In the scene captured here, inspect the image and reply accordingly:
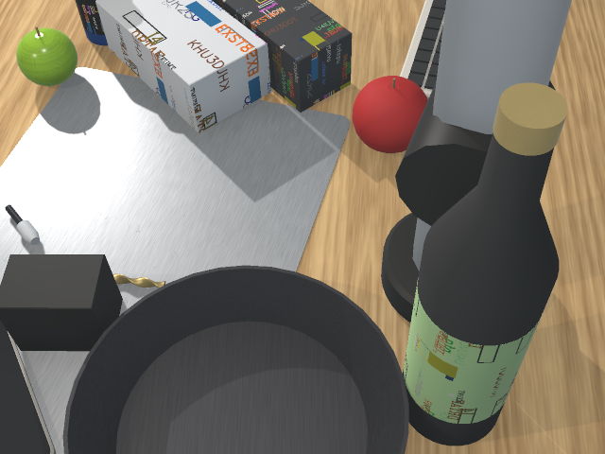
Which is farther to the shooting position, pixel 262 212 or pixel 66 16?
pixel 66 16

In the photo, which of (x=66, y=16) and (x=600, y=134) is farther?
(x=66, y=16)

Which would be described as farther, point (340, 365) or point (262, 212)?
point (262, 212)

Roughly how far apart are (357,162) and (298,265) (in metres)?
0.134

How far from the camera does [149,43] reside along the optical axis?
2.440 feet

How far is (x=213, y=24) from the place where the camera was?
759 mm

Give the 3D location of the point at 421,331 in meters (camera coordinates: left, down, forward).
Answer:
(-0.073, 0.065, 0.465)

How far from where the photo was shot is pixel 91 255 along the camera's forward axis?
583 mm

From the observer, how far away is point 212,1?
2.568ft

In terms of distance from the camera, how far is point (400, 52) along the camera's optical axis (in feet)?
2.705

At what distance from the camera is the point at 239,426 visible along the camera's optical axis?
1.835ft

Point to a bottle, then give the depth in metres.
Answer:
[485,277], 0.395 metres

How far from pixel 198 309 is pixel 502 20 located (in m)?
0.332

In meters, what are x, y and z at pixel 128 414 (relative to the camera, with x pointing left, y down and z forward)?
(0.132, 0.142, 0.567)

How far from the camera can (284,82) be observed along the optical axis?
763 millimetres

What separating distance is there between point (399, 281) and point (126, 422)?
23.6 cm

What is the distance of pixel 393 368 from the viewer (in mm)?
541

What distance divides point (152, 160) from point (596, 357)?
437 mm
